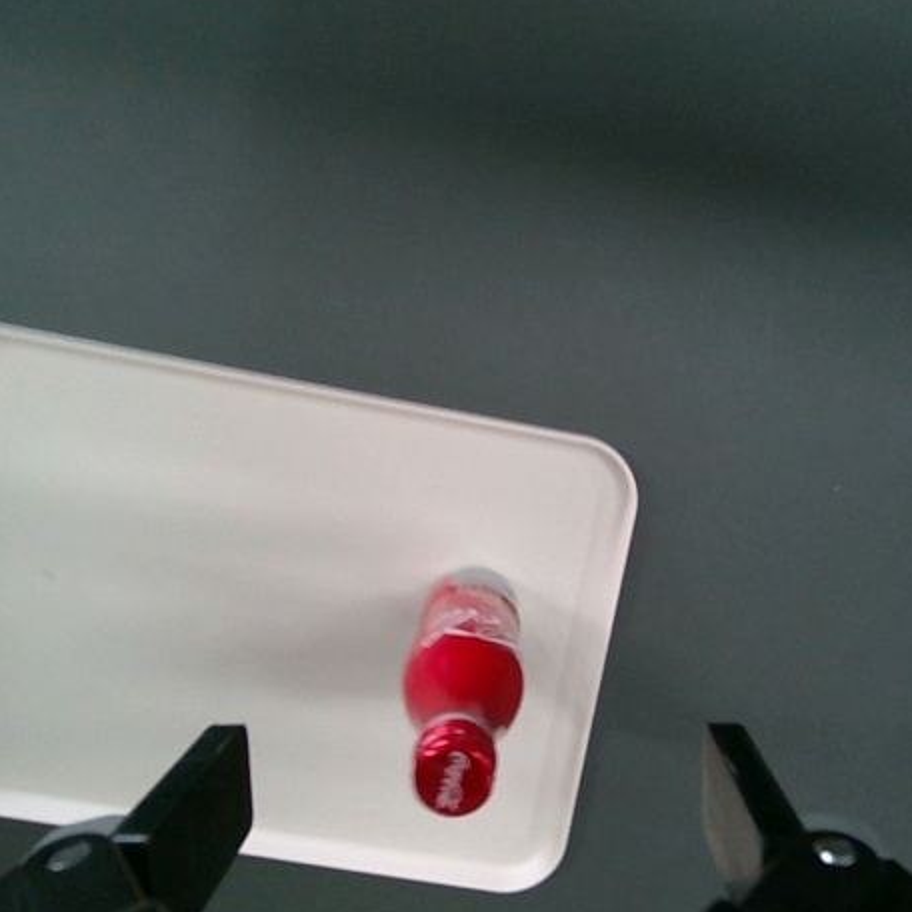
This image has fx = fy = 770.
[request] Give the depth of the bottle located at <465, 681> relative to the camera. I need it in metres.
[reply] around 0.296 m
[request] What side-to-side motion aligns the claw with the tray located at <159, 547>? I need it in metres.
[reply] 0.179 m left
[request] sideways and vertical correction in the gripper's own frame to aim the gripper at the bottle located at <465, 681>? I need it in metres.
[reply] 0.011 m left; 0.044 m down
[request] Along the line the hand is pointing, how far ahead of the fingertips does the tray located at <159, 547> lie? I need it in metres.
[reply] around 0.245 m
